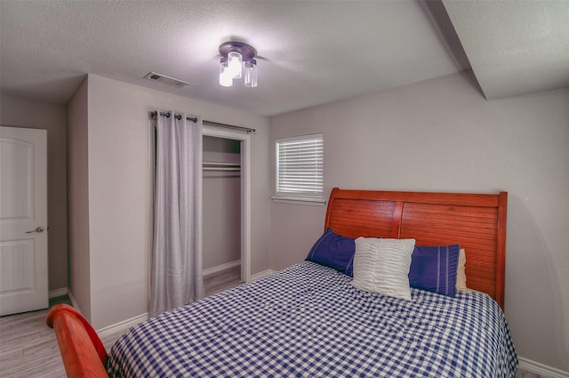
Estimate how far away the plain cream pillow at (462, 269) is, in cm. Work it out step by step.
Edges: (460, 248), (463, 291)
True size ≈ 34.6 cm
Apparent size = sqrt((463 - 460)^2 + (291 - 248)^2) = 43 px
Focal length ≈ 260 px
Distance = focal length * true size / apparent size = 260 * 34.6 / 43 = 209.2 cm
